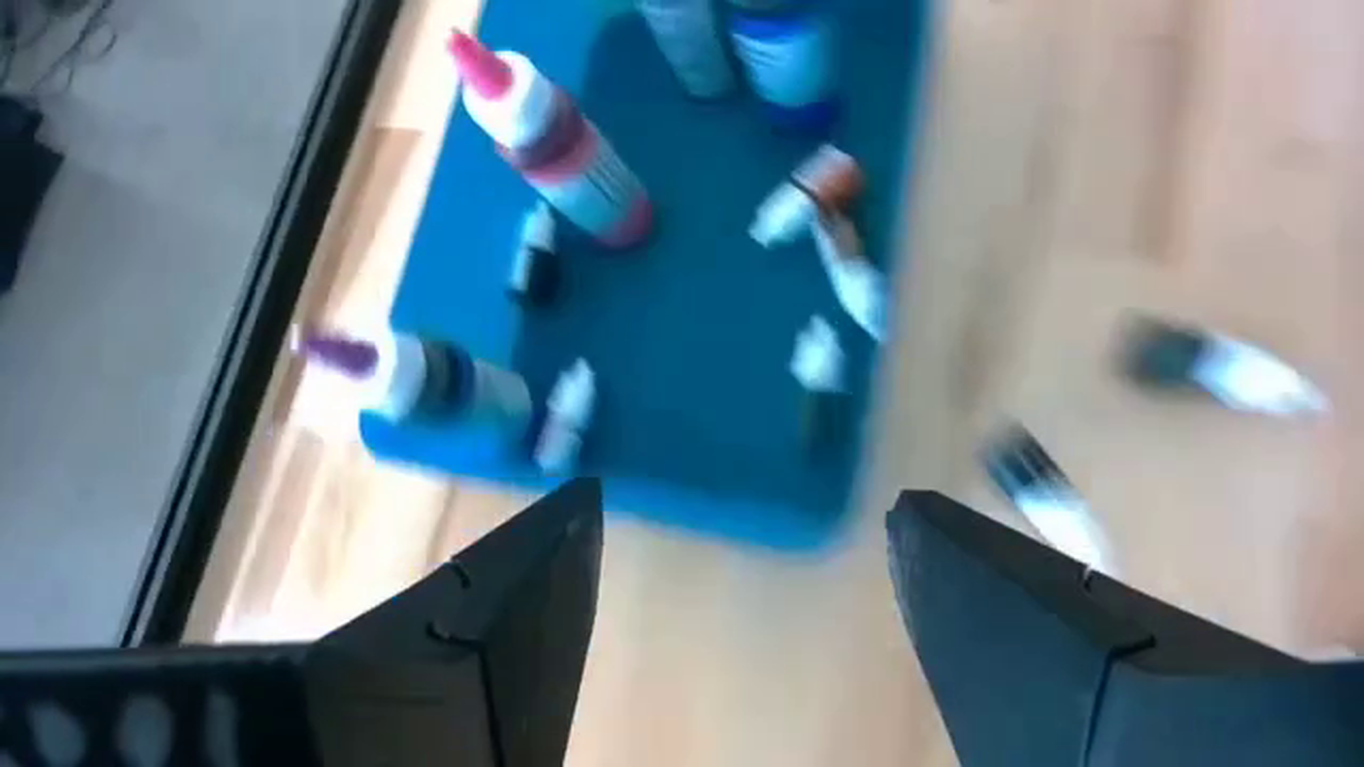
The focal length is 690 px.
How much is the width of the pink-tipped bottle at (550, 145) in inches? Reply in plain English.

Roughly 1.2 in.

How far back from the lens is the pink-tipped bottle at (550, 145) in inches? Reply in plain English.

About 10.2 in from the camera.

